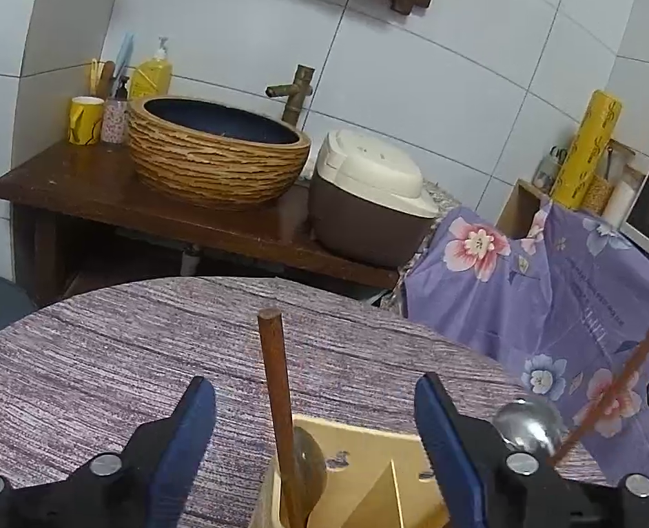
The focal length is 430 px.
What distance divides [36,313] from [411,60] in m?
1.035

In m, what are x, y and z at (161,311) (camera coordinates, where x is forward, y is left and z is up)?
(0.460, 0.187, -0.054)

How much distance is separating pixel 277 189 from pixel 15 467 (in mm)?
645

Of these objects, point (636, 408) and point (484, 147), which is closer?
point (636, 408)

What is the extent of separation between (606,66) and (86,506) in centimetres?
155.9

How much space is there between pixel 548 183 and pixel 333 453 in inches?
47.09

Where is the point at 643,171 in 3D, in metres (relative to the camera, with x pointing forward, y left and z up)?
(0.860, -0.840, 0.248)

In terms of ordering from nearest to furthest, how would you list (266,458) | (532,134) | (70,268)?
(266,458) → (70,268) → (532,134)

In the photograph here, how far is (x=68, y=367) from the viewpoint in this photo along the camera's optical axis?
1.112 feet

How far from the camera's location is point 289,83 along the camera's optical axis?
101.8 centimetres

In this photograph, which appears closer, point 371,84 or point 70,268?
point 70,268

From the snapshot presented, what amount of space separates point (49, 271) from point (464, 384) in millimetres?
770

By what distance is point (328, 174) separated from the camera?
70.2cm

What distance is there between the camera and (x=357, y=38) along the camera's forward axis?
98.0 cm

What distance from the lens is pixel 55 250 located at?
27.35 inches

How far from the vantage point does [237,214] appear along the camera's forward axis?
0.761 meters

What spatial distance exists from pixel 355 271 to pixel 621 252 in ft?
2.067

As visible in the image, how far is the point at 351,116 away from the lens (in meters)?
1.082

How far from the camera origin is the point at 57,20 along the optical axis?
2.005ft

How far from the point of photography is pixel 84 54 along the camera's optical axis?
0.798m

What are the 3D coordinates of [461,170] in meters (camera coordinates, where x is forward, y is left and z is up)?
(1.193, -0.409, 0.278)

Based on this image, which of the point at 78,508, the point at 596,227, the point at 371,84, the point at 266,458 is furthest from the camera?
the point at 371,84

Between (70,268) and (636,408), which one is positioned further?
(70,268)
